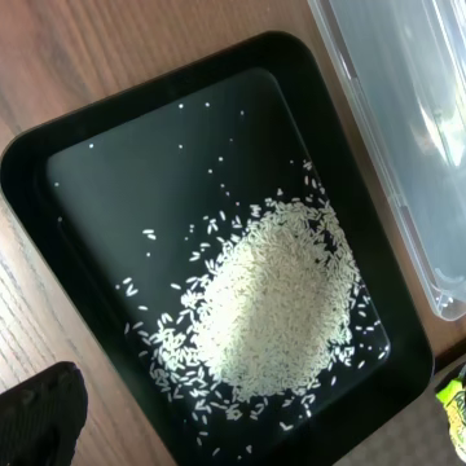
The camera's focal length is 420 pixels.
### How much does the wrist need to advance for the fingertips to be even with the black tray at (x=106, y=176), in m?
Approx. 0.171 m.

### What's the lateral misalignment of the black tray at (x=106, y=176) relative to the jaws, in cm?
Just about 9.9 cm to the left.

